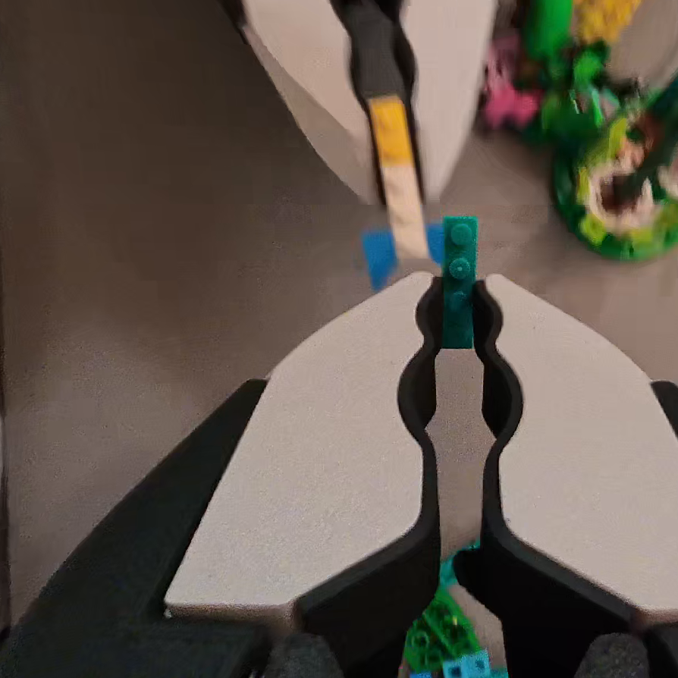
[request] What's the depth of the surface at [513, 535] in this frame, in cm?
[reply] 6.9 cm
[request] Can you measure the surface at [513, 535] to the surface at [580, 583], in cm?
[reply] 0.9 cm
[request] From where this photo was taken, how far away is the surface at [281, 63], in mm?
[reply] 158 mm
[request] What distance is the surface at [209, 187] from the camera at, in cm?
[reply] 25.3 cm
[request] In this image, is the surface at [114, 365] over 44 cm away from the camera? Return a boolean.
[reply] false
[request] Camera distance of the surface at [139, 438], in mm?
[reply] 247 mm
